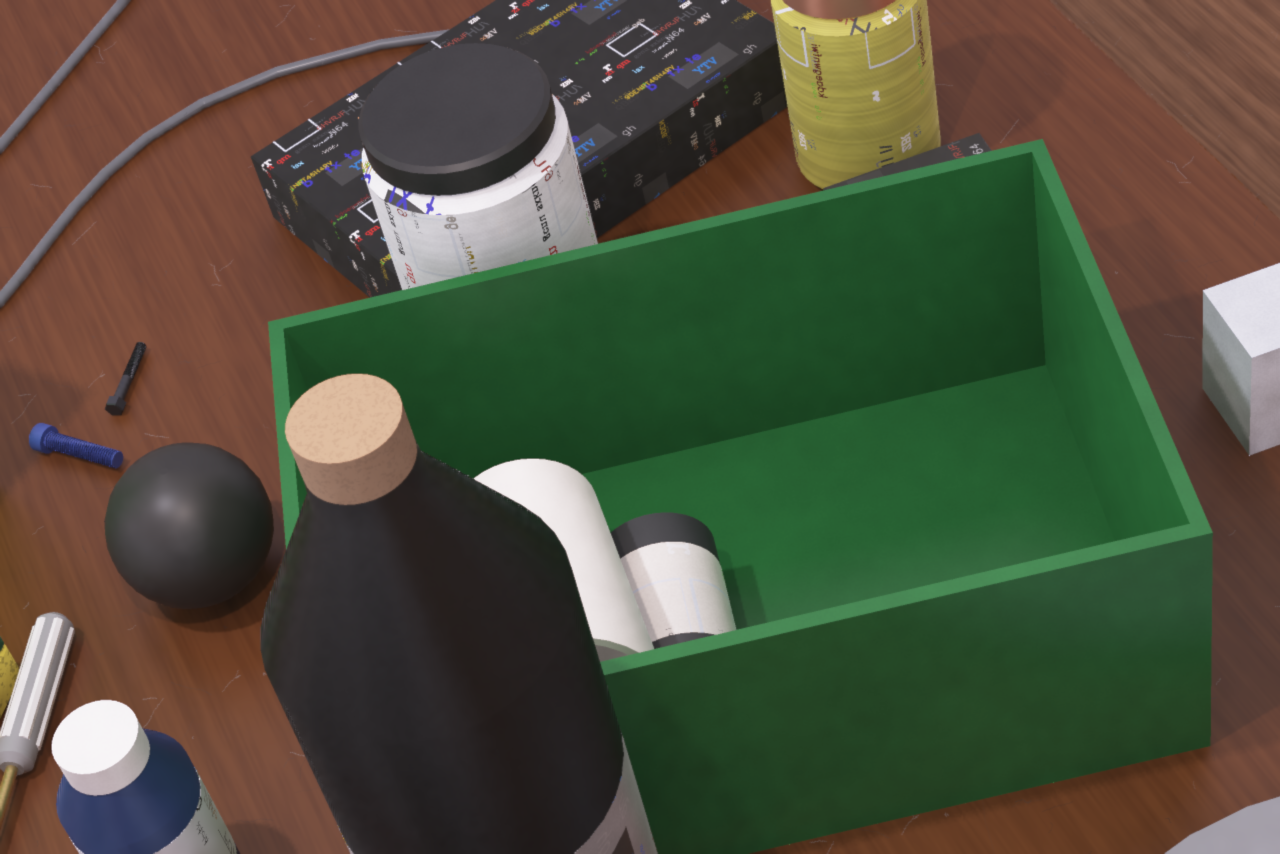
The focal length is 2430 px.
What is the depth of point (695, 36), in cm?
111.8
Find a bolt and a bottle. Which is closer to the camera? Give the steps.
Bolt: pixel (72, 446), depth ≈ 105.0 cm
Bottle: pixel (438, 652), depth ≈ 62.7 cm
Compare the depths: 62.7 < 105.0
Closer: bottle
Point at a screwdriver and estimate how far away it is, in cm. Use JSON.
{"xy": [33, 699], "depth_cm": 95.0}
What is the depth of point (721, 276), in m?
0.931
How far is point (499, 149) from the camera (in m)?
0.912
